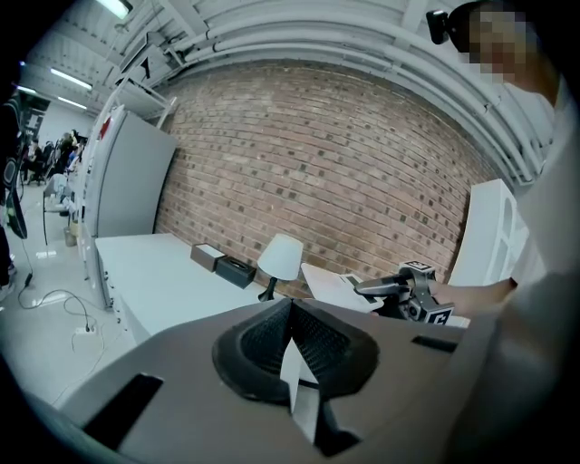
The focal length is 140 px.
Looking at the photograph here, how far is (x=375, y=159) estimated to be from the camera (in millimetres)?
684

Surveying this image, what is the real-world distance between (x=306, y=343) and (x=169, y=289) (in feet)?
2.25

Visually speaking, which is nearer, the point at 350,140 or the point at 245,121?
the point at 350,140

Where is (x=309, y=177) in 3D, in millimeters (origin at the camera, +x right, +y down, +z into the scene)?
(99, -319, 749)

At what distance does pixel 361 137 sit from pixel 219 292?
3.897 feet

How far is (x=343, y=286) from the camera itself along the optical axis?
26.0 centimetres

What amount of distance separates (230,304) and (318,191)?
74.0 centimetres

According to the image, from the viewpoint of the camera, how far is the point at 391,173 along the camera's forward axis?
0.68 meters

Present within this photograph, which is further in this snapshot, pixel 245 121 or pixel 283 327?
pixel 245 121

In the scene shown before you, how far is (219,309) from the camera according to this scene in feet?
1.67

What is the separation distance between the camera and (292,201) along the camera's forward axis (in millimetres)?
771

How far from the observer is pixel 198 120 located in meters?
0.85

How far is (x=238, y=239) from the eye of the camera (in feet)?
2.74

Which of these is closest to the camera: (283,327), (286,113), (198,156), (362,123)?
(283,327)

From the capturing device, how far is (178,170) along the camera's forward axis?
896 mm

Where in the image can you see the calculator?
(328, 285)

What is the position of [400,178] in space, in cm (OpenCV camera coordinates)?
(64.9, -32.4, 66.8)

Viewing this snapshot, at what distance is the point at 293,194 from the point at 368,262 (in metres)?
0.59
